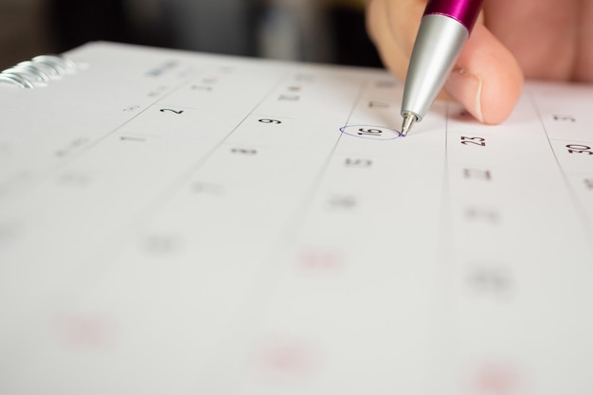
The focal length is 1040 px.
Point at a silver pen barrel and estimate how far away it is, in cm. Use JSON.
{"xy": [430, 64], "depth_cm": 22.8}
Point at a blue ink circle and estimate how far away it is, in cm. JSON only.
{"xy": [370, 132], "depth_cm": 23.2}
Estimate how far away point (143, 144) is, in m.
0.218
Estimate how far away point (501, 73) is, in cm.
23.6
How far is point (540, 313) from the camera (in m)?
0.172
